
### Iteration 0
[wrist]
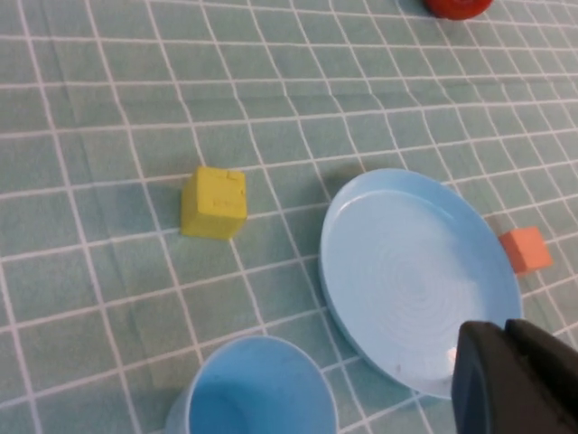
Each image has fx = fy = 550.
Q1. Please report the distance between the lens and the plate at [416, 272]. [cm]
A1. 43.7 centimetres


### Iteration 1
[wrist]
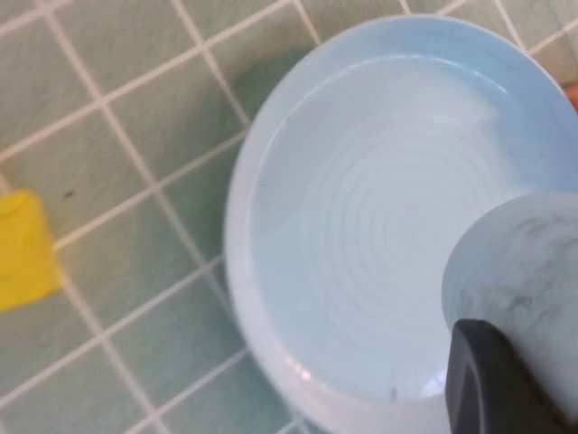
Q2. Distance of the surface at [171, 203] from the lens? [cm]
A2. 22.7 centimetres

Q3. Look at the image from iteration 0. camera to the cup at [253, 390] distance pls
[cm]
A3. 31.3 centimetres

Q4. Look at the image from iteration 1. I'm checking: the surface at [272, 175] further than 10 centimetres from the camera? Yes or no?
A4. Yes

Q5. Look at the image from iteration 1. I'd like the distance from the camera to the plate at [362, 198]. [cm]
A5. 25.0 centimetres

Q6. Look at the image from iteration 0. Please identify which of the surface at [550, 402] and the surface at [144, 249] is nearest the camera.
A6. The surface at [550, 402]

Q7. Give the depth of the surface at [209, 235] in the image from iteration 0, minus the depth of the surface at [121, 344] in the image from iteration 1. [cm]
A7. 14.7 centimetres

